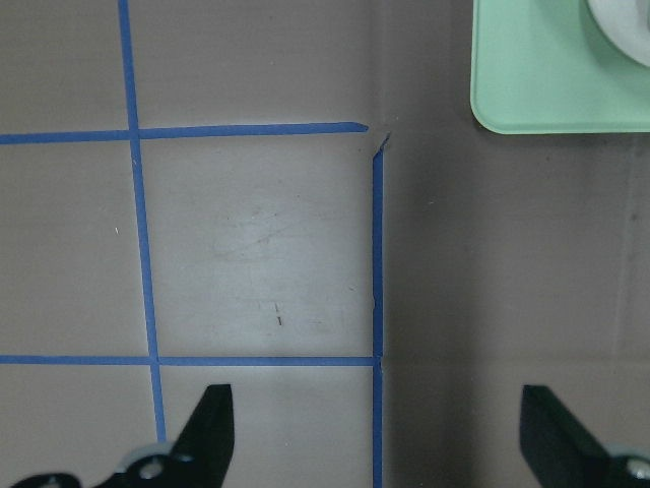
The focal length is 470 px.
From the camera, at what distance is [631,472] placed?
0.100 m

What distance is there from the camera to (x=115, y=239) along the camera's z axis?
485mm

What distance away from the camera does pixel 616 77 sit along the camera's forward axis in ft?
1.413

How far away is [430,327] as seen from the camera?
481 mm

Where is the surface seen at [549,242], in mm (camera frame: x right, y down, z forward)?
(216, -1, 460)

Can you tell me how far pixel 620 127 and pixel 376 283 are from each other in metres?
0.272

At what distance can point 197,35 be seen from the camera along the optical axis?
1.467 feet

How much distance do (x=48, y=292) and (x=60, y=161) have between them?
0.140 meters

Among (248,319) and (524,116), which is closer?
(524,116)

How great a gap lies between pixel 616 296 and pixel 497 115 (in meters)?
0.216

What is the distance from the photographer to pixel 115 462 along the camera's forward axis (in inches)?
20.75

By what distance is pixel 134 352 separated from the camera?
0.504m

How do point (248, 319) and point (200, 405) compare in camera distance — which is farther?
point (248, 319)

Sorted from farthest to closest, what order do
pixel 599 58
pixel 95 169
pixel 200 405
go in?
1. pixel 95 169
2. pixel 599 58
3. pixel 200 405

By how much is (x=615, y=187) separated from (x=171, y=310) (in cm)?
46.0

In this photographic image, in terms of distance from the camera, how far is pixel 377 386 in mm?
494

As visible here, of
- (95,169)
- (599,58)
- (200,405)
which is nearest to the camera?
(200,405)

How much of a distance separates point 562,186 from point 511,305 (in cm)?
12.6

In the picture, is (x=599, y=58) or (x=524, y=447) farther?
(x=599, y=58)

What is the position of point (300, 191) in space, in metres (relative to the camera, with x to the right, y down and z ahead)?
(-0.029, -0.051, 0.465)

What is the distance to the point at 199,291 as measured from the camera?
488 mm

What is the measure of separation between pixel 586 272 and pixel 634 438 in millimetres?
188

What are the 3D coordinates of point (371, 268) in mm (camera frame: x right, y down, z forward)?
(42, 26, 474)
